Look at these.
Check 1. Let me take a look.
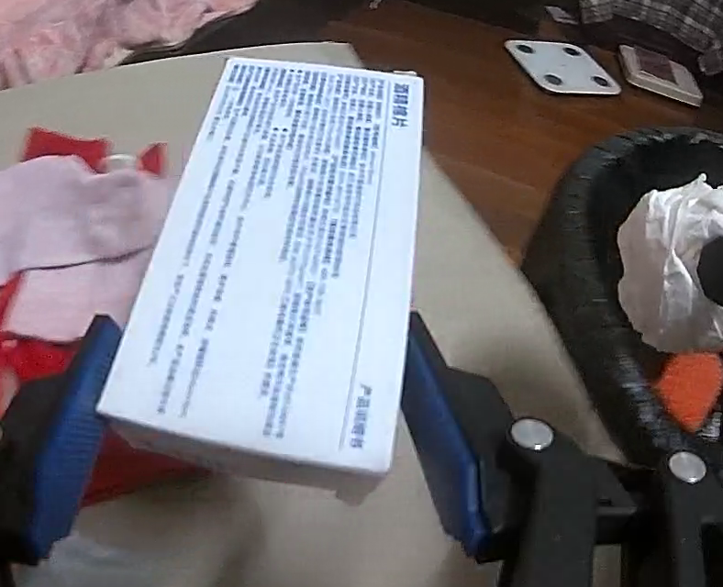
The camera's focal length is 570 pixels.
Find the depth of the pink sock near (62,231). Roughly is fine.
approx. 23 centimetres
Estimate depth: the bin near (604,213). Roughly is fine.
approx. 33 centimetres
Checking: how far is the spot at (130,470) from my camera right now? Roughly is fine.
approx. 19 centimetres
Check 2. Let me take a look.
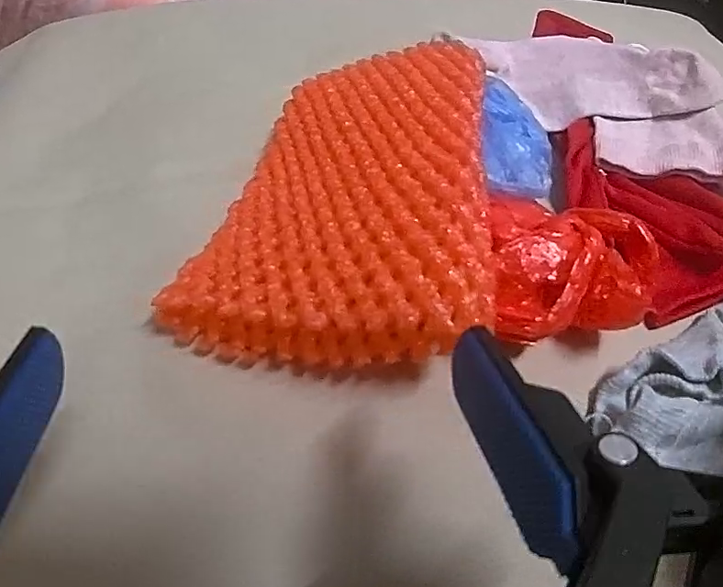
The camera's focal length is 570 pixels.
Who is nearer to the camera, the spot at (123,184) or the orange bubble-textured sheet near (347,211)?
the orange bubble-textured sheet near (347,211)
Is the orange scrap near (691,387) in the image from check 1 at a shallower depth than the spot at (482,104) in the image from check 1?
yep
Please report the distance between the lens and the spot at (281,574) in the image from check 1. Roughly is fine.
approx. 18 centimetres
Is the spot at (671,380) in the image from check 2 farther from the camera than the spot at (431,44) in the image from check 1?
nope
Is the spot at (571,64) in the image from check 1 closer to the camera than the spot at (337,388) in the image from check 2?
nope
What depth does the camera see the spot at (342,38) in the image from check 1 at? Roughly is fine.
approx. 149 centimetres
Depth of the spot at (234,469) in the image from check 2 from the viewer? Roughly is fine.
approx. 16 centimetres
